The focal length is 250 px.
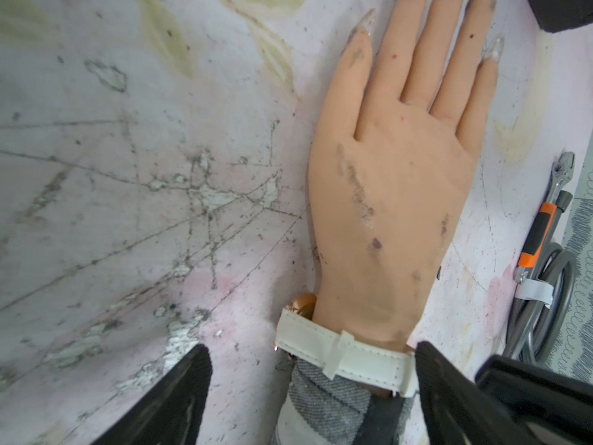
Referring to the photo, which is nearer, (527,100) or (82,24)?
(82,24)

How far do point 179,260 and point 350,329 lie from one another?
0.268 ft

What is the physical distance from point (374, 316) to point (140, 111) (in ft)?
0.404

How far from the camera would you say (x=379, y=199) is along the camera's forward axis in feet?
0.367

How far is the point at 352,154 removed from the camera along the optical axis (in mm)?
109

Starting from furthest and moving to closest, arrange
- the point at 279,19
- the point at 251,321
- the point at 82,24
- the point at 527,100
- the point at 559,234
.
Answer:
the point at 559,234 > the point at 527,100 > the point at 251,321 > the point at 279,19 > the point at 82,24

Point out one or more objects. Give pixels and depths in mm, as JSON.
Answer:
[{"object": "watch", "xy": [362, 360], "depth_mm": 110}]

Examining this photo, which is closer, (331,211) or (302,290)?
(331,211)

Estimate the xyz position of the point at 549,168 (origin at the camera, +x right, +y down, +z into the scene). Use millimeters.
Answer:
(354, -71, 322)

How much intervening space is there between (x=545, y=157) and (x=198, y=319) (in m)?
0.438

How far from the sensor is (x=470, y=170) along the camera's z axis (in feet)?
0.431

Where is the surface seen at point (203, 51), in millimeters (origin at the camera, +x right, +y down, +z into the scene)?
(-35, -60, 95)

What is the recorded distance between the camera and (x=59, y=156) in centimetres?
8.2

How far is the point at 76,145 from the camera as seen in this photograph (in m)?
0.083

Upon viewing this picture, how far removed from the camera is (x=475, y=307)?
0.883ft

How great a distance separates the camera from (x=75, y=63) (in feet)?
0.261

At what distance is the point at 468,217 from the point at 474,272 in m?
0.066

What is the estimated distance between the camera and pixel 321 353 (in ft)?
0.368
